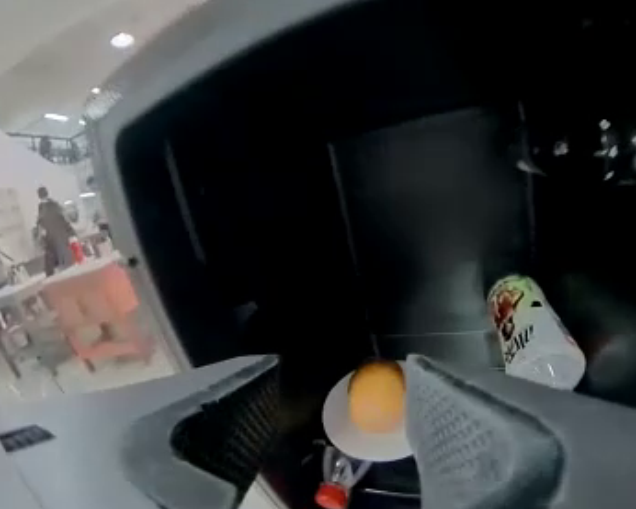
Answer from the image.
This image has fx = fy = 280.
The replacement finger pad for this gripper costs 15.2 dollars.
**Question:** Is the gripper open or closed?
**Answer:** The gripper is open, with a gap between its two jaws.

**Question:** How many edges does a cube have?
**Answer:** Twelve edges

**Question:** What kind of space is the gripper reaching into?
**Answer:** It is reaching into a dark, black-lined compartment with a grey rim.

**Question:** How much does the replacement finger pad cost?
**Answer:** The replacement finger pad costs 15.2 dollars.

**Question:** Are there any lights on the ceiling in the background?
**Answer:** Yes, there are lights on the ceiling at the upper left.

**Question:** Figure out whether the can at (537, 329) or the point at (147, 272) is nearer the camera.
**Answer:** the point at (147, 272)

